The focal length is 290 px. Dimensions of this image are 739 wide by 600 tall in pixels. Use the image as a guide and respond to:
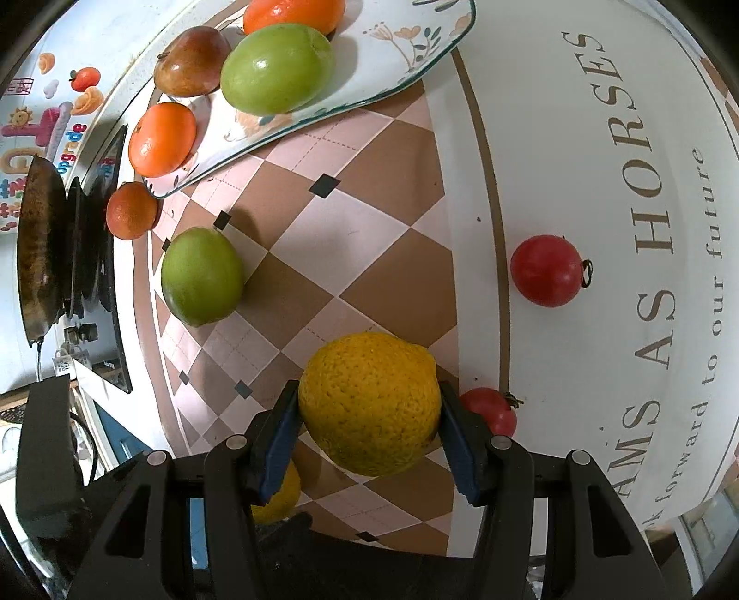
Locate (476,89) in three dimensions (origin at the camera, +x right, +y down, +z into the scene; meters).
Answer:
(0.055, -0.113, 0.103)

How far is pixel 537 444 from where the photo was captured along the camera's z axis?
11.9cm

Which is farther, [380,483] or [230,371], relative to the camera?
[230,371]

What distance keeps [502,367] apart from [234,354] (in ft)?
0.555

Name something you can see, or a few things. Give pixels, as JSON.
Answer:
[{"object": "dark pan", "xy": [39, 245]}, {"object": "flowered plate", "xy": [406, 60]}, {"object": "green fruit", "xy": [277, 67]}]

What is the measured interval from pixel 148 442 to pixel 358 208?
0.446m

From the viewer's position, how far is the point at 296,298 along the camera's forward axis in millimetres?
158

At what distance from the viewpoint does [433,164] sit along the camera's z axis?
12.0 centimetres

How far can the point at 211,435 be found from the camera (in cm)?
21.6

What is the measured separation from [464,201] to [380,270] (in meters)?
0.052

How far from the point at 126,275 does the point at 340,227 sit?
0.959ft

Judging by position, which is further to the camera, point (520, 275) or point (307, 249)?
point (307, 249)

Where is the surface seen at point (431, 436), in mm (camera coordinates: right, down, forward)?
(22, 43, 91)

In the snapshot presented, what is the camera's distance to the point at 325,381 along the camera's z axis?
0.090m

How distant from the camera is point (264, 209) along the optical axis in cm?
15.7

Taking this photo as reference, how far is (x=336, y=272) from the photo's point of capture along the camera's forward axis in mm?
146

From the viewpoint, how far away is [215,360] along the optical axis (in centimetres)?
19.4

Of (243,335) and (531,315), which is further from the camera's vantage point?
(243,335)
